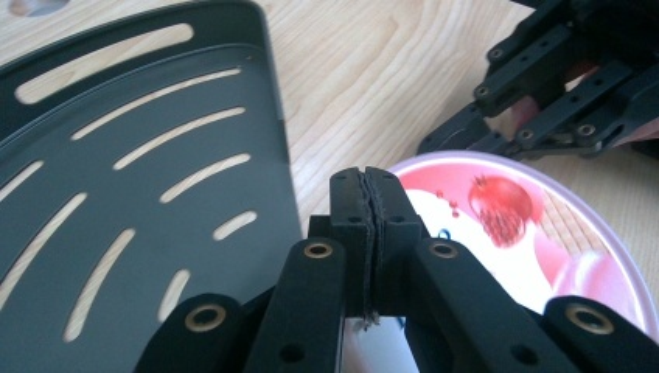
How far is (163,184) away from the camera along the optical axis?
19.5 centimetres

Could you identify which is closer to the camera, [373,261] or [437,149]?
[373,261]

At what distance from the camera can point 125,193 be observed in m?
0.19

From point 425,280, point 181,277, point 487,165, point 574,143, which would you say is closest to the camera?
point 425,280

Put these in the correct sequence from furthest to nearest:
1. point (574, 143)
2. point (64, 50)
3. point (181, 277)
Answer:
point (64, 50) → point (181, 277) → point (574, 143)

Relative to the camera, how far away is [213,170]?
7.94 inches

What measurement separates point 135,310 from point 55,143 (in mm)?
125

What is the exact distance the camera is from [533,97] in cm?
18.1

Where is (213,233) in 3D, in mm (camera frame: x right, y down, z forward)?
(-62, 25, 180)

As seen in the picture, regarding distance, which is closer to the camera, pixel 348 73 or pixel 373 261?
pixel 373 261

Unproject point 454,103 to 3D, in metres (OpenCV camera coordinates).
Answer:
(0.088, -0.059, 0.239)

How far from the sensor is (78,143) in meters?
0.21

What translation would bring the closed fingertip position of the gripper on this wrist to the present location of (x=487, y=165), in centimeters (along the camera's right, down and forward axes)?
(3.9, -1.4, -0.9)

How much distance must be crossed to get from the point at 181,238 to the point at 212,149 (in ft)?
0.19

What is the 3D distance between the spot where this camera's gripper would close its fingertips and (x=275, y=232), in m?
0.08

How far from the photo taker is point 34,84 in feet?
0.79

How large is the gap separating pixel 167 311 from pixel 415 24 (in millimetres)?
281

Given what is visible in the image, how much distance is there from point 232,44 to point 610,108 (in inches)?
9.32

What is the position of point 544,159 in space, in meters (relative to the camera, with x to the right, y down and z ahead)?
(0.137, -0.018, 0.214)

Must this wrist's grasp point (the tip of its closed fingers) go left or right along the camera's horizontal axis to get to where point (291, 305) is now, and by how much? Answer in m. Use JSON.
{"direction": "left", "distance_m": 0.016}

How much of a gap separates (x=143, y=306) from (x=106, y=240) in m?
0.04

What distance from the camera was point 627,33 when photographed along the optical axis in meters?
0.14

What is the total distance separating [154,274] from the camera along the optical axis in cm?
16.7

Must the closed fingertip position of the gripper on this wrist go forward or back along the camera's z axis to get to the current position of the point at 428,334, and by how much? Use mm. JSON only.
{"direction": "back", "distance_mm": 44}

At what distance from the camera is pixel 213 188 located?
0.19m

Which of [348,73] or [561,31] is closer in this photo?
[561,31]

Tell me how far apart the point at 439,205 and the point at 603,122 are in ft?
0.29
